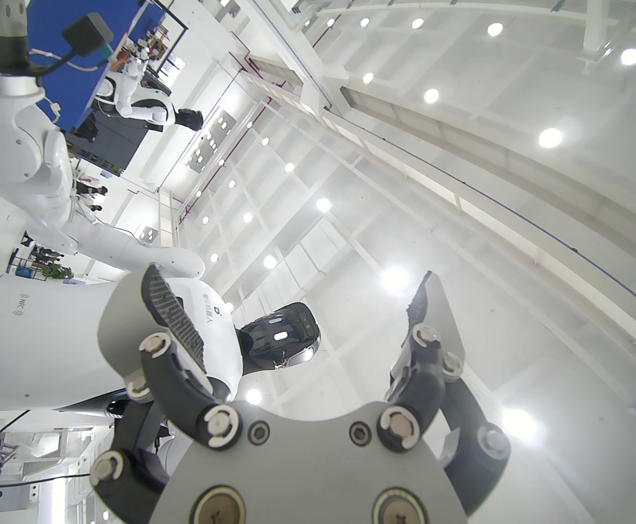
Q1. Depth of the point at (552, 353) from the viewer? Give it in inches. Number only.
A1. 99.4

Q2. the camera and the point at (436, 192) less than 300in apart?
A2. Yes.

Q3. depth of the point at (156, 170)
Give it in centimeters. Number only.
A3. 764.0

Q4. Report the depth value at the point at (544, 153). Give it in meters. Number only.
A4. 2.644

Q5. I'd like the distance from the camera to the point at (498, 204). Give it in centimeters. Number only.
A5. 284.6

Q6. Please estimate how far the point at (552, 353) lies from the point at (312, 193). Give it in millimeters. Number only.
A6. 4879

